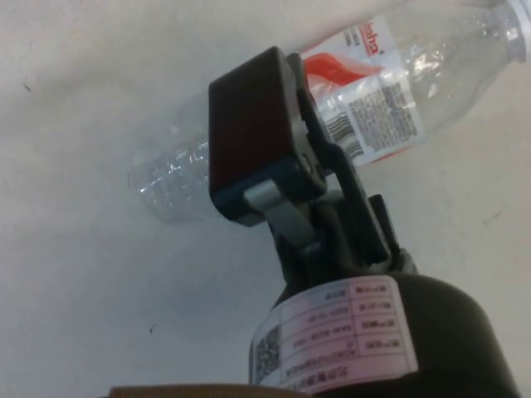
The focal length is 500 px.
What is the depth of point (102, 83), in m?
0.296
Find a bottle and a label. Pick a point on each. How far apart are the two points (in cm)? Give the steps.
Bottle: at (393, 79), depth ≈ 23.3 cm
Label: at (358, 82), depth ≈ 23.7 cm
Offset in the image plane ≈ 1.5 cm
Depth offset = 23.7 - 23.3 = 0.4 cm
Straight-line distance = √(offset in the image plane² + depth offset²) = √(1.5² + 0.4²) = 1.6 cm
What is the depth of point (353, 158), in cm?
26.1
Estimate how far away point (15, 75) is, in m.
0.291
